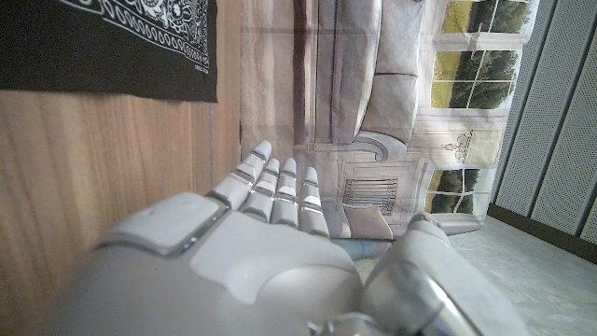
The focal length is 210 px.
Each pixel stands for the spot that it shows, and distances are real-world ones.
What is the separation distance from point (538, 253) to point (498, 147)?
0.659 metres

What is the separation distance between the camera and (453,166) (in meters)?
0.721

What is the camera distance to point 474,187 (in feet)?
2.483

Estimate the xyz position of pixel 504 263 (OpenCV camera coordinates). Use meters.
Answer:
(0.830, 0.336, 0.854)

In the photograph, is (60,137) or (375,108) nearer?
(60,137)

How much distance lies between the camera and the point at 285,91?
62.1 cm

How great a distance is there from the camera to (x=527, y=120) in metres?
1.207

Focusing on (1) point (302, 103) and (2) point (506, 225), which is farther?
(2) point (506, 225)

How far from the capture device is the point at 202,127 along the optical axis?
1.146ft

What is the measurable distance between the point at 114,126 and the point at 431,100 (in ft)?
2.545

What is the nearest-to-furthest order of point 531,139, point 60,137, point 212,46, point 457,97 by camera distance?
1. point 60,137
2. point 212,46
3. point 457,97
4. point 531,139

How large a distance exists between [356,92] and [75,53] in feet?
1.999

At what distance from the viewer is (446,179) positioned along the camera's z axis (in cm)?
73.2

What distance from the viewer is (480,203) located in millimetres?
777

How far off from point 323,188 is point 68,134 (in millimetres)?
641

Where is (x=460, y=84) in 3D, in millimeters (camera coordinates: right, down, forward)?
(497, -264, 653)

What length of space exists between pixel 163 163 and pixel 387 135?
0.629 metres

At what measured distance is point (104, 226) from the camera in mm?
162

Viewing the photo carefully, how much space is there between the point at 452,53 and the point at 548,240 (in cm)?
114.9

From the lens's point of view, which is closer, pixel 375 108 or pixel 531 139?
pixel 375 108

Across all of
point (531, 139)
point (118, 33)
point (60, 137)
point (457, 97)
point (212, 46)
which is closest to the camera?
point (60, 137)

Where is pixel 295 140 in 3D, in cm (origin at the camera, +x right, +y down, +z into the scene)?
(-2.3, -10.3, 66.2)

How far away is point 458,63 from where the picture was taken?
63.3cm
